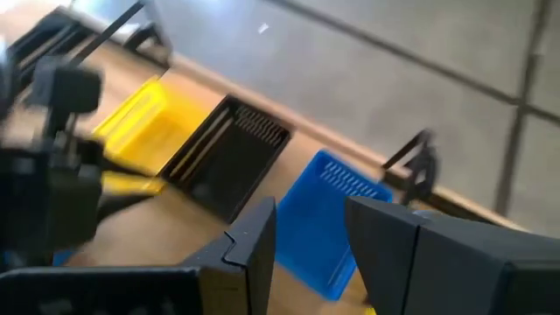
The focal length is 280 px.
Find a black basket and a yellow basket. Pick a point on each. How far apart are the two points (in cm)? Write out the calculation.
Black basket: pixel (216, 169), depth ≈ 45.4 cm
Yellow basket: pixel (144, 132), depth ≈ 48.2 cm
Difference across the image ≈ 14.4 cm
Depth difference = 48.2 − 45.4 = 2.8 cm
Straight-line distance = √(difference across the image² + depth difference²) = √(14.4² + 2.8²) = 14.7 cm
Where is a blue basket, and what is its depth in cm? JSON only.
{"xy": [313, 253], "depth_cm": 40.1}
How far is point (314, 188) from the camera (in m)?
0.434
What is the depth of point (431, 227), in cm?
6.1
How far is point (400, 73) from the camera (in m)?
1.743
